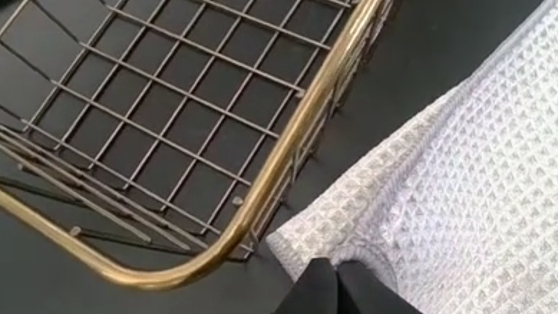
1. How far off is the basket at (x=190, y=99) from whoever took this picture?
~258 mm
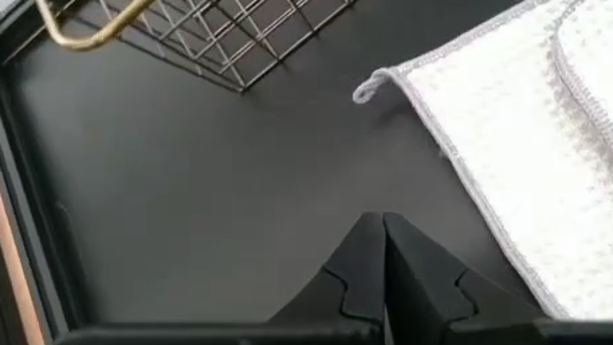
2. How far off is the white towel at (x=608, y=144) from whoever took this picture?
~189 mm
